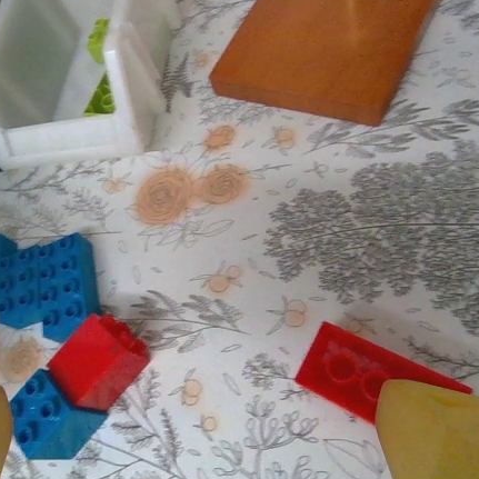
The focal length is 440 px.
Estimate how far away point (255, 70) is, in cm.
29.1
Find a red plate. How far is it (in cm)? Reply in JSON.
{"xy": [363, 365], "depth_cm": 18.8}
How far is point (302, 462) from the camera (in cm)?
20.1
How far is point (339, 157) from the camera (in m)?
0.261
